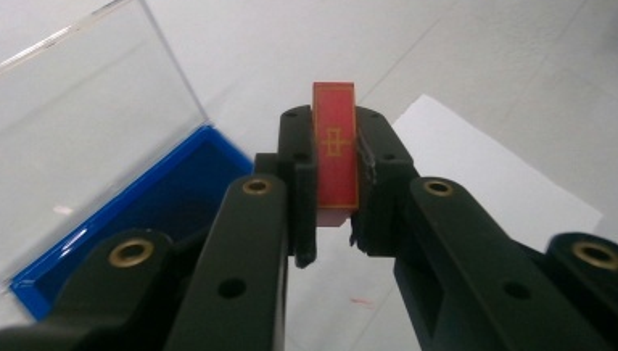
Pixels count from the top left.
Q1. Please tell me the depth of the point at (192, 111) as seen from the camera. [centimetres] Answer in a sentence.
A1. From where the picture was taken, the point at (192, 111) is about 24.0 cm away.

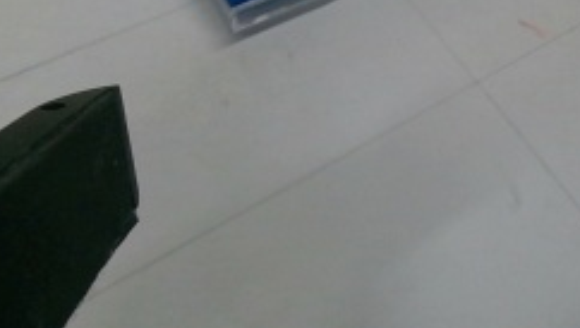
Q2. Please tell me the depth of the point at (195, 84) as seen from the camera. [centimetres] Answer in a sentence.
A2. From where the picture was taken, the point at (195, 84) is about 20.8 cm away.

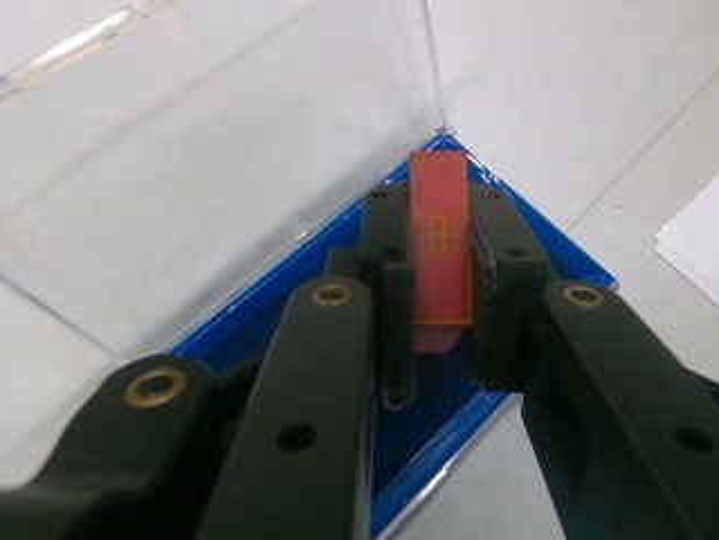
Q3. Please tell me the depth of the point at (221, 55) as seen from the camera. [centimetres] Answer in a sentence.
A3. From where the picture was taken, the point at (221, 55) is about 21.9 cm away.

